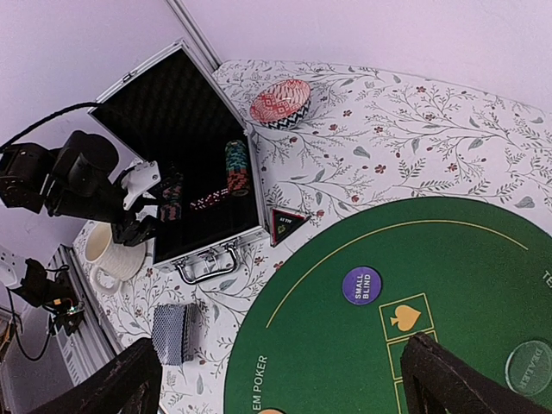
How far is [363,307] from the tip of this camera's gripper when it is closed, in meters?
0.25

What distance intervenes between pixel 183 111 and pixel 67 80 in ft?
1.35

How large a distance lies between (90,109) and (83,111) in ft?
1.03

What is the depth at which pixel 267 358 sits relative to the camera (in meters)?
0.33

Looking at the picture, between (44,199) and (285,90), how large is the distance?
0.45 meters

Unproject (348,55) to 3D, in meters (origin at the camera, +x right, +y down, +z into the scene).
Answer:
(0.147, -0.312, 0.549)

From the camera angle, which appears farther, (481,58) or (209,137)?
(209,137)

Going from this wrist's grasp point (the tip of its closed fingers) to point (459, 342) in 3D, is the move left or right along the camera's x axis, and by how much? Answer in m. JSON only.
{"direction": "right", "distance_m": 0.193}

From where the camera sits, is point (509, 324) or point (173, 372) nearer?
point (509, 324)

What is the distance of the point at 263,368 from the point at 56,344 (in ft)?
1.76

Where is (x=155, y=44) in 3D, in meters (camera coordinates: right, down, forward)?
(-0.347, -0.457, 0.703)

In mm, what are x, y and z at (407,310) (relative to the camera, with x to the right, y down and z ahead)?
(146, 119, 294)

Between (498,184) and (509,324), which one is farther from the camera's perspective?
(498,184)

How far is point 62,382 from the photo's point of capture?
1.410 feet

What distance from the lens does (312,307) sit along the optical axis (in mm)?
343

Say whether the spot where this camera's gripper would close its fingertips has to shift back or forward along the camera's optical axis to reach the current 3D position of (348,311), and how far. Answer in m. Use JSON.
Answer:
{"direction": "forward", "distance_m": 0.229}

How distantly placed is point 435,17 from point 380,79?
0.17 meters

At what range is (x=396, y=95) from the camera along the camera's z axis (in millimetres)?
472

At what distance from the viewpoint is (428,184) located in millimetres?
365

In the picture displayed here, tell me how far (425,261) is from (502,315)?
0.377 feet

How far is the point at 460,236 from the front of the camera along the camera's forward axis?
12.16 inches

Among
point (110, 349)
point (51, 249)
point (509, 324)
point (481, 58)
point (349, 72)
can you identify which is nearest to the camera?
point (509, 324)

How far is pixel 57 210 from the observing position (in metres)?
0.31

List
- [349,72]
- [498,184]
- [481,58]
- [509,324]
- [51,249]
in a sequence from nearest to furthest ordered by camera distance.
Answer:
[509,324] < [498,184] < [481,58] < [349,72] < [51,249]

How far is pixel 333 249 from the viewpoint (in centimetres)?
37.2

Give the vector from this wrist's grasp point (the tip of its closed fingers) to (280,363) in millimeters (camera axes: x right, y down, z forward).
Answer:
(2, 138, 227)

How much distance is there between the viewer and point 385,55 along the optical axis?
48.8cm
